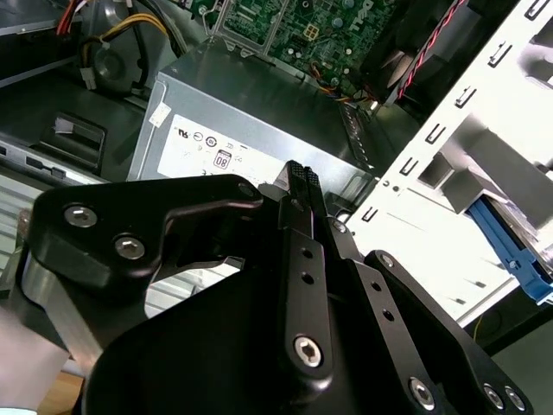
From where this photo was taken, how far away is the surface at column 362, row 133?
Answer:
27.3 centimetres
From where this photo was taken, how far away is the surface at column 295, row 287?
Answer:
7.8 centimetres
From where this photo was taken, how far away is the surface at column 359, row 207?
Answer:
20.9 centimetres
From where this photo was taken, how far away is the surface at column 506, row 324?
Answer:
170.7 centimetres
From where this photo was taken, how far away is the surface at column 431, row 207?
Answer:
41.0 centimetres
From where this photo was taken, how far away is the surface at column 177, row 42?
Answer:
29.0 centimetres
